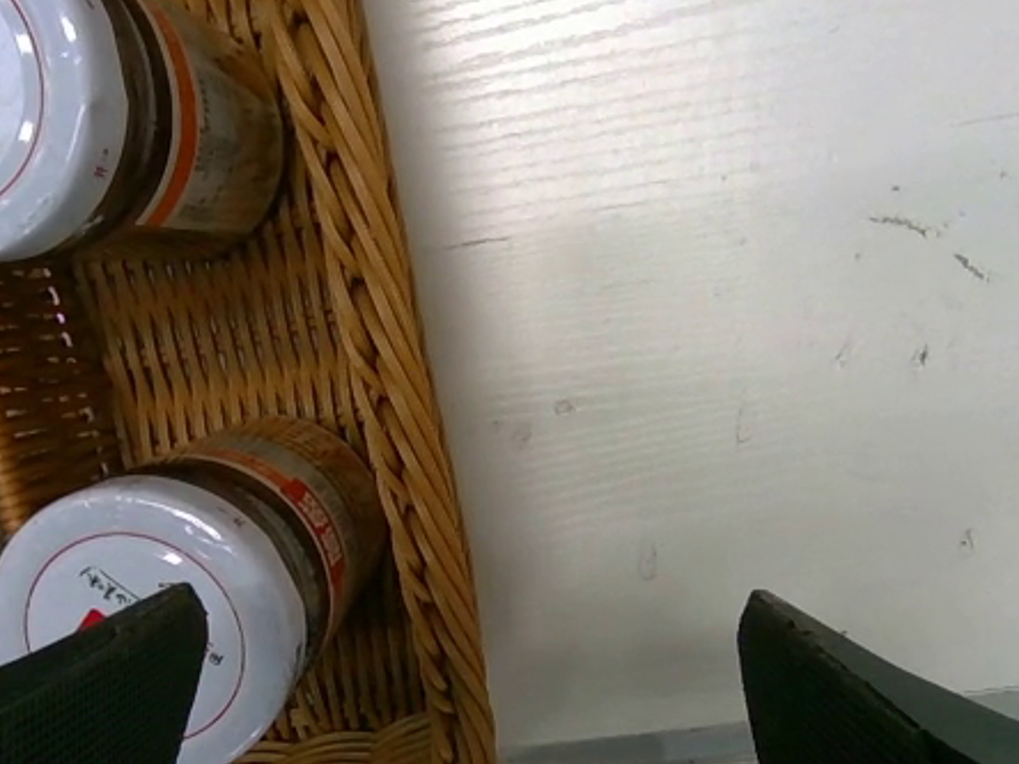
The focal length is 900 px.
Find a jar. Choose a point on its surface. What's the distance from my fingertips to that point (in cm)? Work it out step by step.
Where the fingertips would meet: at (469, 611), depth ≈ 14.9 cm
Jar: at (265, 519), depth ≈ 18.1 cm
Forward = object depth - fingertip depth = 18.1 - 14.9 = 3.2 cm
Right of the fingertips ≈ -4.2 cm
Down from the fingertips ≈ -1.5 cm
Straight-line distance = √(forward² + right² + down²) = √(3.2² + (-4.2)² + (-1.5)²) = 5.5 cm
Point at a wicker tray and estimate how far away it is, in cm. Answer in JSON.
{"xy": [90, 365], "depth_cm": 25.4}
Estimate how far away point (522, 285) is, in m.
0.25
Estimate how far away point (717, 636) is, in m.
0.27
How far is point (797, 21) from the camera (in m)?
0.23
